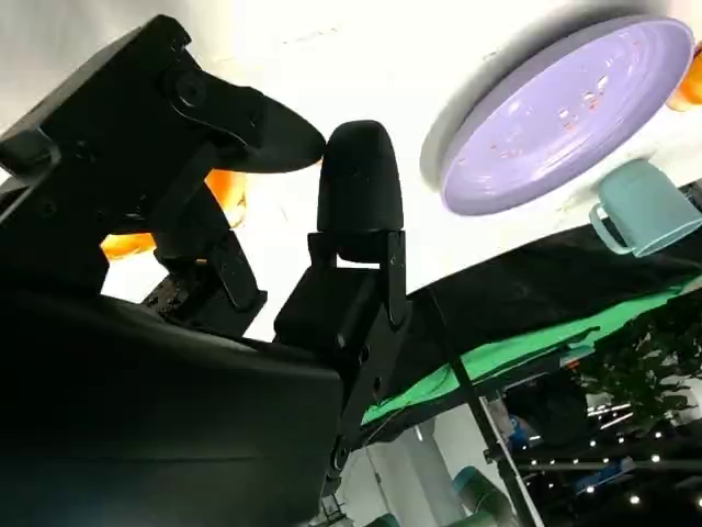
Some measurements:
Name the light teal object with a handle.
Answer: It is a mug.
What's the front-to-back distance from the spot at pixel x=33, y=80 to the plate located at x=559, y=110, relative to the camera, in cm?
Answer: 15.6 centimetres behind.
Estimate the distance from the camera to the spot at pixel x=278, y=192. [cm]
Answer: The spot at pixel x=278, y=192 sits about 30.7 centimetres away.
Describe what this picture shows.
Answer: A black robot gripper is over a white surface with a purple plate, a light teal mug and some orange objects, with a dark indoor space and a green strip in the background.
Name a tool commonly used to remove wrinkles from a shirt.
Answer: A clothes iron
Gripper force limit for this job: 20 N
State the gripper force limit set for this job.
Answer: The gripper force limit is 20 N.
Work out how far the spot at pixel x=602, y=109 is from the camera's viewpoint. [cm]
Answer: I'd say 36.0 centimetres.
